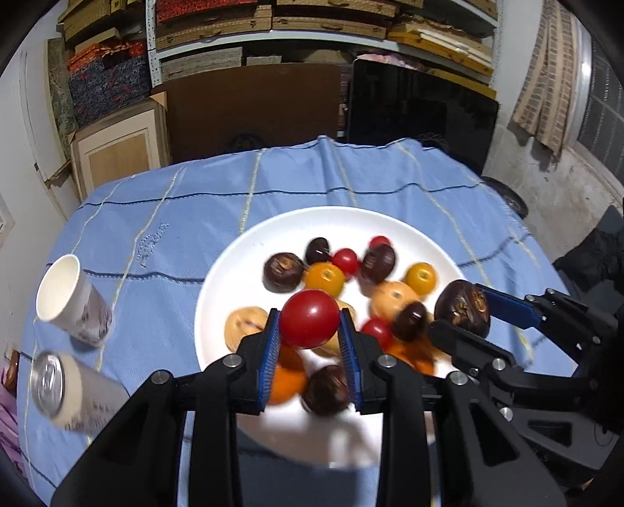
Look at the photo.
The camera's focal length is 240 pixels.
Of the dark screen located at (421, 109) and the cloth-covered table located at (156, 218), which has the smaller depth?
cloth-covered table
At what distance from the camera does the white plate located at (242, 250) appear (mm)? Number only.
234
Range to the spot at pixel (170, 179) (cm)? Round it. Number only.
38
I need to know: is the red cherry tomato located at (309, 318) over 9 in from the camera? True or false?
false
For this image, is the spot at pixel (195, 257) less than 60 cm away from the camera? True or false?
true
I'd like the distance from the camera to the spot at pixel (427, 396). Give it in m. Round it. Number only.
0.06
